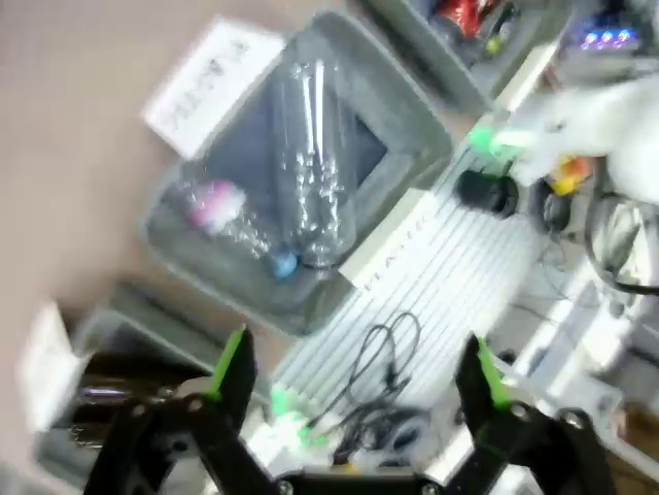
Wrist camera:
> Pixel (x=39, y=234) is how far from the camera (cm)? A rough figure will do. Leave out the unit.
29
> Give me the range from the camera to pixel (x=307, y=310). (Unit: cm) A rough figure will do. Leave out the unit.
41
> How long would a straight line from pixel (x=24, y=328) to pixel (x=307, y=310) be (cm)? A rough figure will do. Leave out the unit.
32
> how far apart pixel (x=162, y=46) and pixel (x=39, y=234)
(Unit: cm) A rough figure will do. Leave out the unit.
23
> What's the range from the camera to pixel (x=201, y=176) (cm)? A rough figure will do. Leave out the unit.
32
> Report the depth value at pixel (x=331, y=54). (Unit: cm) A rough figure will do. Leave out the unit.
33
> Could you estimate how far pixel (x=43, y=135) is from the camera (cm)? A rough figure will do. Leave out the unit.
27
> If you measured straight from pixel (x=43, y=135) to pixel (x=201, y=176) with a ruler, what would you get (cm)? A rough figure will do. Leave out the unit.
18
